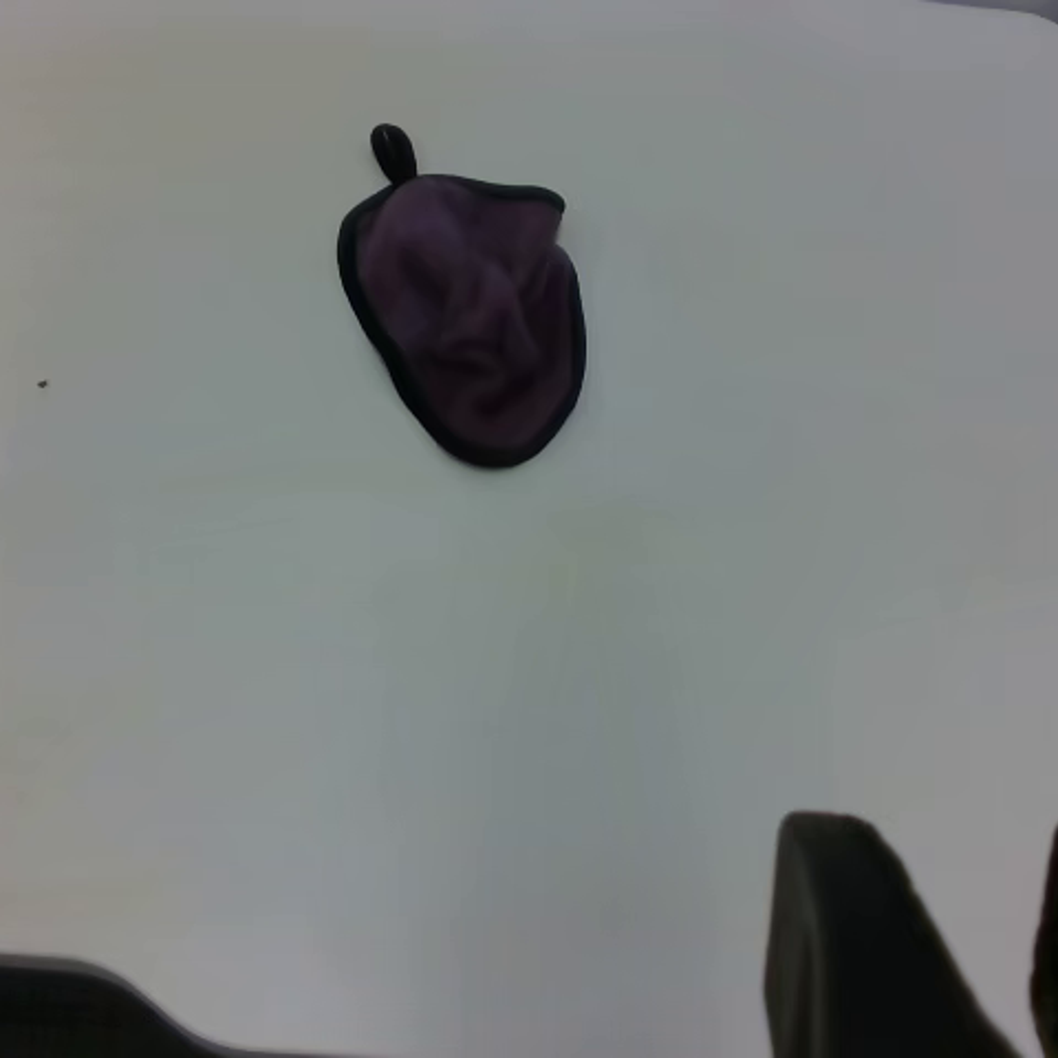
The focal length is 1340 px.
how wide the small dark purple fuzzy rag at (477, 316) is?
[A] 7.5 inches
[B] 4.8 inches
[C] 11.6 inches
[B]

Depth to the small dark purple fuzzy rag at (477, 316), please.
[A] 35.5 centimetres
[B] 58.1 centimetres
[B]

